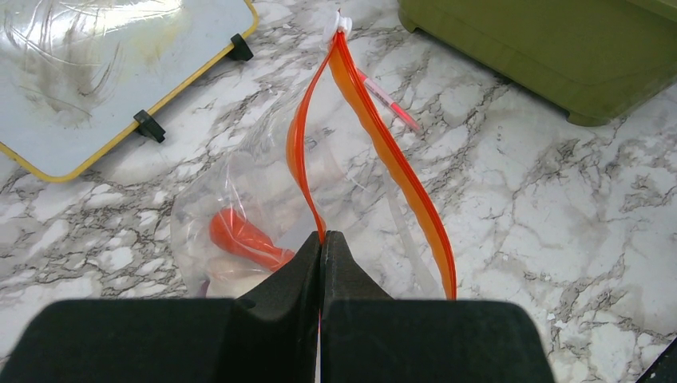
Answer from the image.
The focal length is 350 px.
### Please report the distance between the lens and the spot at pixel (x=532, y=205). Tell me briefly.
Along the camera's viewing axis, the spot at pixel (x=532, y=205) is 15.1in out.

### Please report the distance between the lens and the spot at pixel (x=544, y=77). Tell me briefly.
Along the camera's viewing axis, the spot at pixel (x=544, y=77) is 16.1in out.

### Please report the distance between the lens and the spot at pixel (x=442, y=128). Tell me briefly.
Along the camera's viewing axis, the spot at pixel (x=442, y=128) is 16.5in out.

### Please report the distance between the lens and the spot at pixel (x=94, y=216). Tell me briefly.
Along the camera's viewing axis, the spot at pixel (x=94, y=216) is 13.4in out.

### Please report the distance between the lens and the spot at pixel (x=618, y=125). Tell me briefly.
Along the camera's viewing axis, the spot at pixel (x=618, y=125) is 17.5in out.

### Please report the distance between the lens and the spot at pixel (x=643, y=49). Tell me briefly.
Along the camera's viewing axis, the spot at pixel (x=643, y=49) is 12.7in out.

